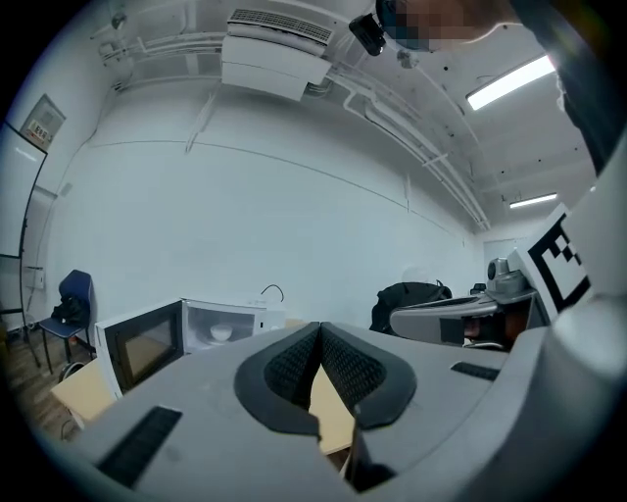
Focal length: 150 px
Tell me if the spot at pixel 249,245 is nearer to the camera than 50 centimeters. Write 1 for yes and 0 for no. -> 0
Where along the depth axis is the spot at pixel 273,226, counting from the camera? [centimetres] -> 111.5 centimeters
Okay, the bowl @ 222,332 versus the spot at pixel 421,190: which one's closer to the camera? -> the bowl @ 222,332
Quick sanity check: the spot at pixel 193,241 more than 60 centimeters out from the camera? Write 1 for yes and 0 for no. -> 1
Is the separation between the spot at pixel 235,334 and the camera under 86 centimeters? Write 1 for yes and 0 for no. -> 1
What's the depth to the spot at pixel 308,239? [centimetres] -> 121.5 centimeters
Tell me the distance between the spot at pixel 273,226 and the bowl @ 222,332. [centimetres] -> 80.1 centimeters
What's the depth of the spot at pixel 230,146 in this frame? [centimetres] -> 101.7 centimeters
